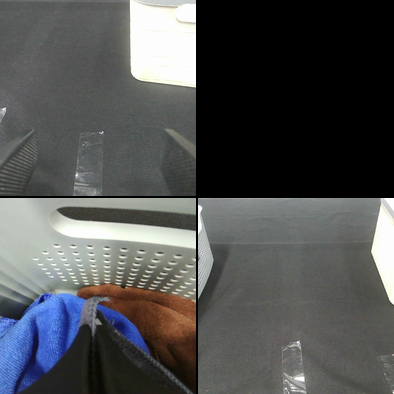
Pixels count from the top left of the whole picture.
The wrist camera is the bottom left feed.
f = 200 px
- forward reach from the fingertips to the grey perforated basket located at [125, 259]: 3 cm
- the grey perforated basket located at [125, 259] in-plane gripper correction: 2 cm right, 4 cm up
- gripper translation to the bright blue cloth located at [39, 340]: 4 cm left, 1 cm down, 2 cm forward
